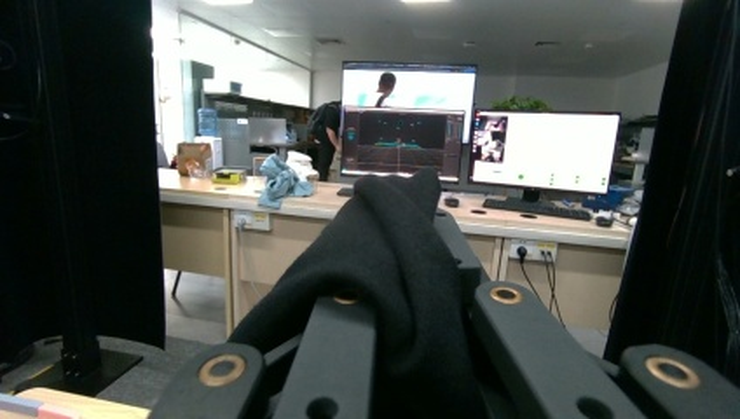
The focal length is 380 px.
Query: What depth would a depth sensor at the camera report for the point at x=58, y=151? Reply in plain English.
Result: The point at x=58, y=151 sits about 128 cm away.
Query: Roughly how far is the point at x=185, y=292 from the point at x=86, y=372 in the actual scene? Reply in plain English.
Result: Straight line: 84 cm.
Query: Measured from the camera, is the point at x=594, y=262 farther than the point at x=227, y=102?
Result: no
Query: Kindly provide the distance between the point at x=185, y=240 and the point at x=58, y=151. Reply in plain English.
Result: approx 66 cm
